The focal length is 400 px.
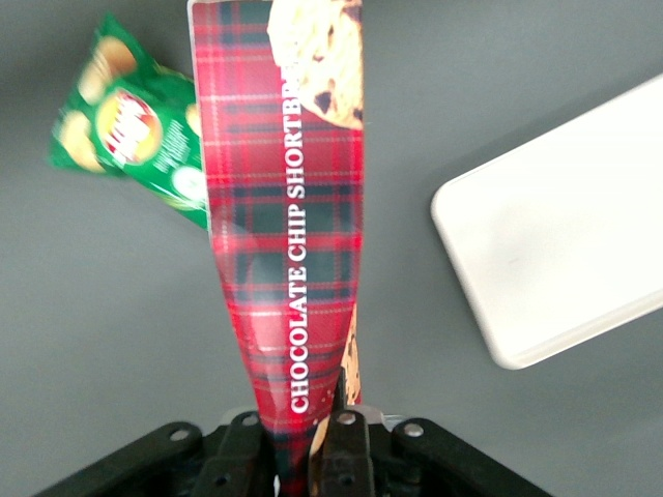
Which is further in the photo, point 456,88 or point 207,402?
point 207,402

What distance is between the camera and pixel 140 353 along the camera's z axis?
1.703 feet

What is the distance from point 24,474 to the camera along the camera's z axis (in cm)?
54.8

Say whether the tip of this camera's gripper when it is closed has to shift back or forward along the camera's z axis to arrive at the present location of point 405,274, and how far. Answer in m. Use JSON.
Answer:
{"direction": "forward", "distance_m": 0.343}

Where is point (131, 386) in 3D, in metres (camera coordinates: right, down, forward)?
(-0.269, 0.175, 0.527)

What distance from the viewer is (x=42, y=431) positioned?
1.760ft

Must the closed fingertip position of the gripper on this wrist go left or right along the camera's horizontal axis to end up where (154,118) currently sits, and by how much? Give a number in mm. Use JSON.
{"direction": "left", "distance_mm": 164}

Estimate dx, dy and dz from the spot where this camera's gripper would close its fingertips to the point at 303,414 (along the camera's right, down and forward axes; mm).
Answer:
(3, -8, -53)

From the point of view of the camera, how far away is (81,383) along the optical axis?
1.723 ft

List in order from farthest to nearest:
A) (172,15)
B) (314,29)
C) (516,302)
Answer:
(516,302), (172,15), (314,29)

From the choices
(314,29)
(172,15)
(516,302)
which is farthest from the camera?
(516,302)

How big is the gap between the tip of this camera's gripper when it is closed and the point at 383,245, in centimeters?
34.9

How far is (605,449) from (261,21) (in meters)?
0.690

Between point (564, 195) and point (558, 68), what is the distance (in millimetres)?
147

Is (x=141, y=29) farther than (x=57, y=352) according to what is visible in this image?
No

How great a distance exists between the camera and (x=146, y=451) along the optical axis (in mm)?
101

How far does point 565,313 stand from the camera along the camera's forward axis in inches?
20.39

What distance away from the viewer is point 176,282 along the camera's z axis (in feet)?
1.650

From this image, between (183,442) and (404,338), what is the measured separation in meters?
0.441

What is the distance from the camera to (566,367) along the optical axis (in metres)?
0.532

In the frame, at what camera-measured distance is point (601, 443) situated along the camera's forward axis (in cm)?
55.4

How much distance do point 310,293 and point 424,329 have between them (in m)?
0.440

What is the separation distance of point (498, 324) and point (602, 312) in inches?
5.36

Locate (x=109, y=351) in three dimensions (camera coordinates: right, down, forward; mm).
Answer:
(-292, 126, 518)

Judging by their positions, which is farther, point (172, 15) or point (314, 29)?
point (172, 15)

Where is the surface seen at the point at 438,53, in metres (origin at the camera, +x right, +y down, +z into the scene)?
(0.119, -0.231, 0.459)

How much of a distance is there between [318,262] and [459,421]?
0.524 meters
